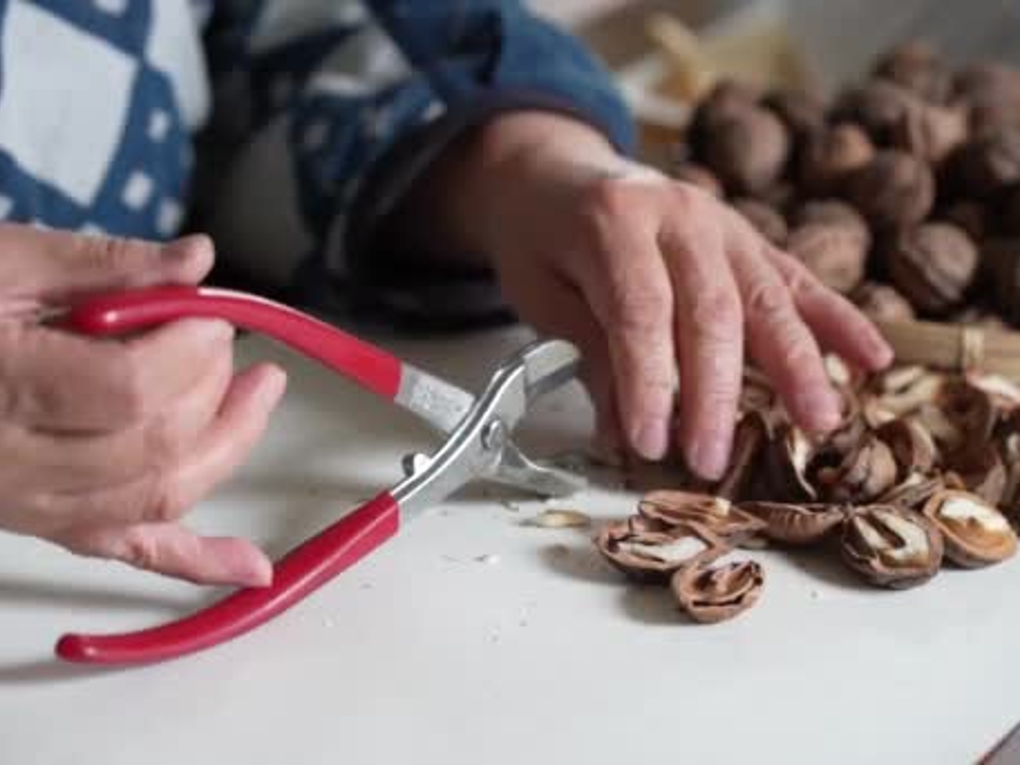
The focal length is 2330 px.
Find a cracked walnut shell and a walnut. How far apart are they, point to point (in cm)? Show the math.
Cracked walnut shell: at (891, 546), depth ≈ 72.0 cm
Walnut: at (649, 546), depth ≈ 72.9 cm
Difference in the image plane ≈ 7.4 cm
Depth difference = 72.9 - 72.0 = 0.9 cm
Total distance = √(difference in the image plane² + depth difference²) = √(7.4² + 0.9²) = 7.5 cm
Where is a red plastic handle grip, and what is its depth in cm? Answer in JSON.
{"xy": [249, 600], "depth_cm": 68.9}
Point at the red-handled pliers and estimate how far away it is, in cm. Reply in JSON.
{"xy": [383, 511], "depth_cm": 71.4}
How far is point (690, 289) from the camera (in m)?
0.79
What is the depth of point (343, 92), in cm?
94.1
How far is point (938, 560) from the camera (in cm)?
72.0
